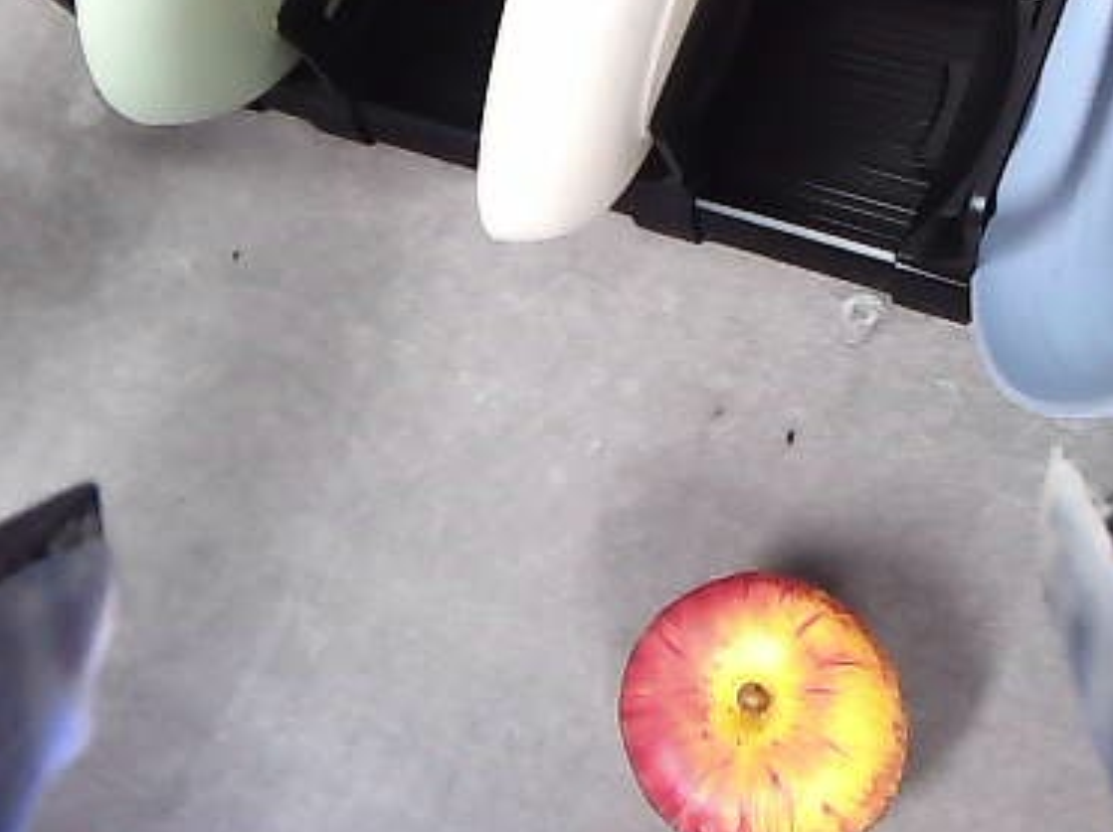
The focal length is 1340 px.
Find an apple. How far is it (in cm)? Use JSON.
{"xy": [762, 708], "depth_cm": 32.8}
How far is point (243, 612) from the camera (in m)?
0.443
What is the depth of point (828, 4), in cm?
44.6
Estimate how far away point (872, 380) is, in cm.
40.8
